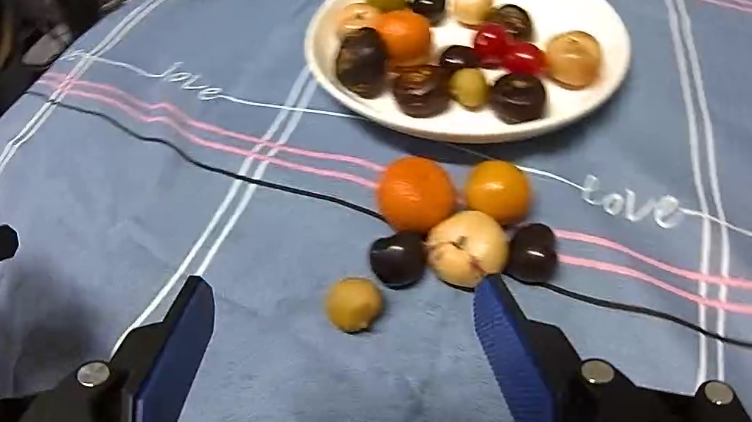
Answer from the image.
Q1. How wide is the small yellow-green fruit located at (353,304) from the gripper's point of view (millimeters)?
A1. About 30 millimeters.

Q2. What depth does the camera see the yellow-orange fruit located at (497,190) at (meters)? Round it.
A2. About 0.23 meters.

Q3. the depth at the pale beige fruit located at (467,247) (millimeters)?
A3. About 219 millimeters.

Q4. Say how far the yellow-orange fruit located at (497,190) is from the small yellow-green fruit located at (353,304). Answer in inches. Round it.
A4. About 4 inches.

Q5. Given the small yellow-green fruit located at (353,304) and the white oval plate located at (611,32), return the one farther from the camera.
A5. The white oval plate.

